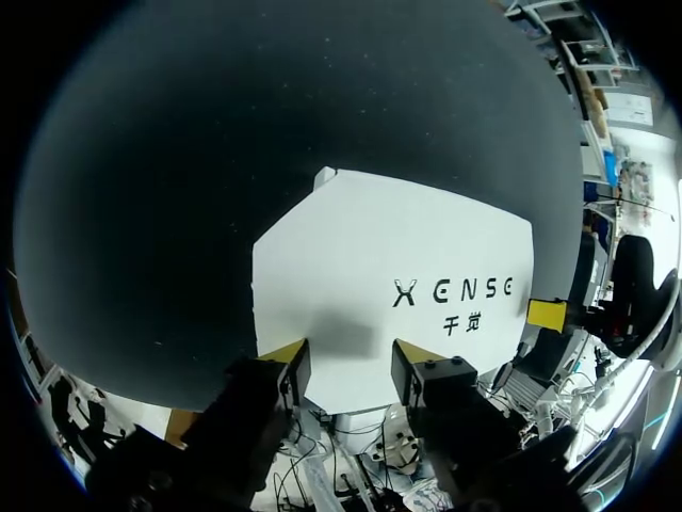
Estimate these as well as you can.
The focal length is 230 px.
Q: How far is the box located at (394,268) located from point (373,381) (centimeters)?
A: 7.4
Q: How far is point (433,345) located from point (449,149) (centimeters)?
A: 15.9
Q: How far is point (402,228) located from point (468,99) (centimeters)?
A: 17.5
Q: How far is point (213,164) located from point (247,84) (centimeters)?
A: 6.1
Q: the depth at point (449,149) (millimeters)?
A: 163
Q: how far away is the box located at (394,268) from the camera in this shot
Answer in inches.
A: 4.9
